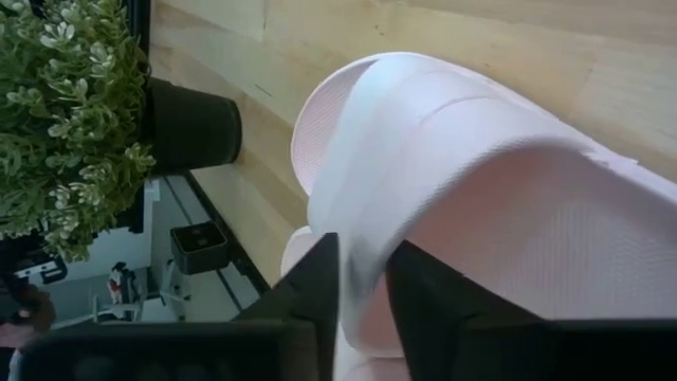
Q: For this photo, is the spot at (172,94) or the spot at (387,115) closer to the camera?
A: The spot at (387,115)
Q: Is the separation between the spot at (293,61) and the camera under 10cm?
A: No
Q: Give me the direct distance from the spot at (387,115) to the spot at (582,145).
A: Roughly 6cm
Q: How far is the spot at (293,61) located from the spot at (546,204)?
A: Roughly 19cm
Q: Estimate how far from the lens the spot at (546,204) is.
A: Roughly 12cm
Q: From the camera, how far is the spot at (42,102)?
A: Roughly 20cm
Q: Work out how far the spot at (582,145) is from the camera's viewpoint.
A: Roughly 10cm
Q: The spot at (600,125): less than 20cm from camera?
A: Yes
